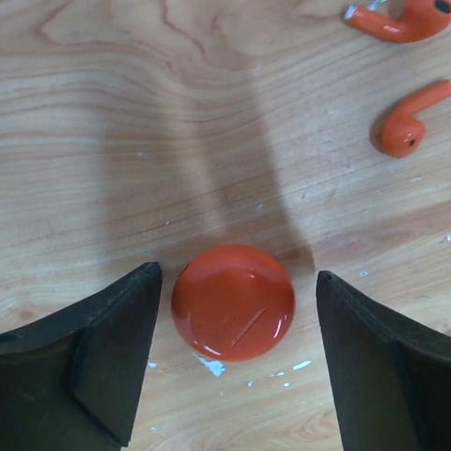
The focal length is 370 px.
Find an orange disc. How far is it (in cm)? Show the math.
Position in the image: (233, 300)
Edges: (172, 303), (294, 303)
Span in the image = 294 − 172 = 122 px
Physical span ≈ 4.7 cm
Depth = focal length × physical span ÷ span in the image = 370 × 4.7 ÷ 122 = 14.3 cm
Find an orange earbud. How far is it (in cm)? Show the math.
Position in the image: (425, 18)
Edges: (348, 21), (450, 21)
Span in the image = 450 − 348 = 102 px
Physical span ≈ 3.1 cm
Depth = focal length × physical span ÷ span in the image = 370 × 3.1 ÷ 102 = 11.2 cm
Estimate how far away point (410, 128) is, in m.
0.13
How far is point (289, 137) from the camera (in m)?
0.14
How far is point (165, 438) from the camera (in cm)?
18.6
